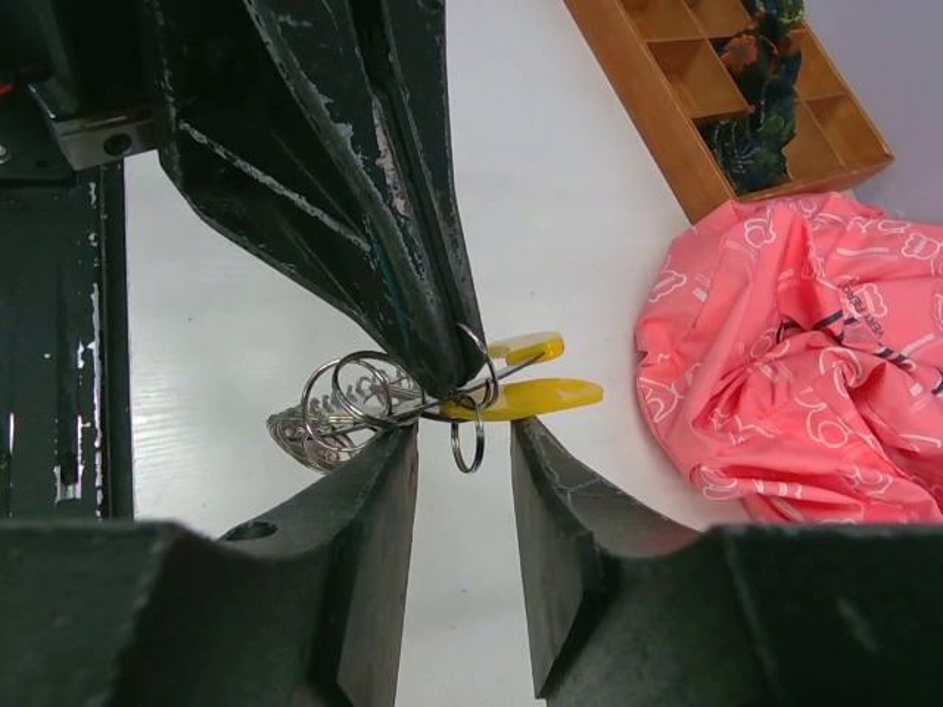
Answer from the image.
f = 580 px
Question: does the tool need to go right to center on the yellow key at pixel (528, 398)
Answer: yes

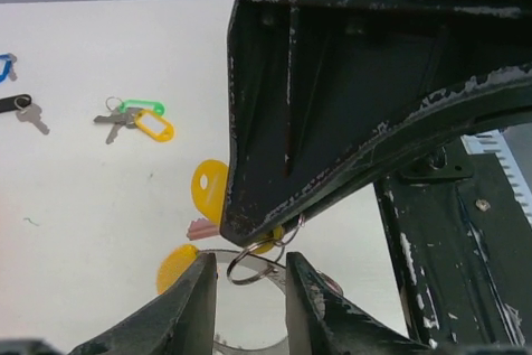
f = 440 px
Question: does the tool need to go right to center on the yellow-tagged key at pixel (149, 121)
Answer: no

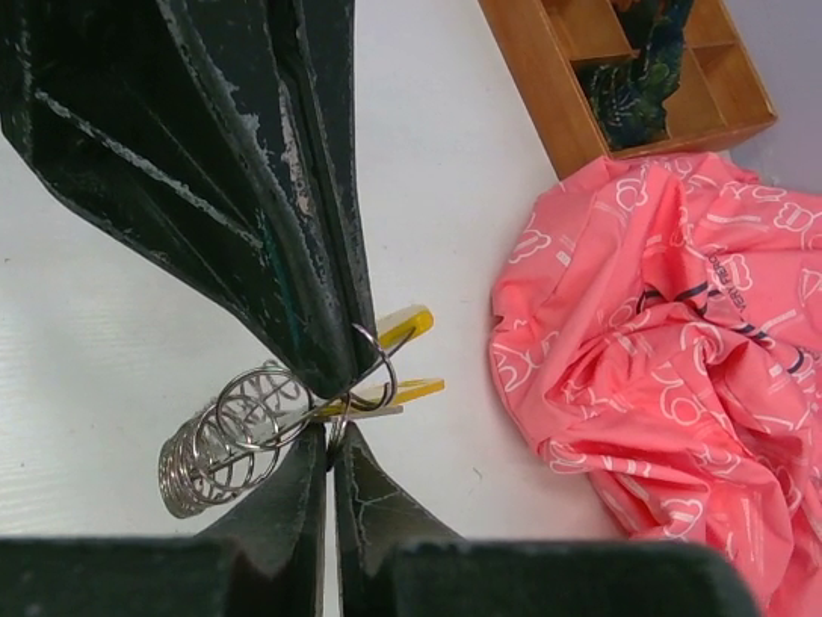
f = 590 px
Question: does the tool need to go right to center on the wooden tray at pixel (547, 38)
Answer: yes

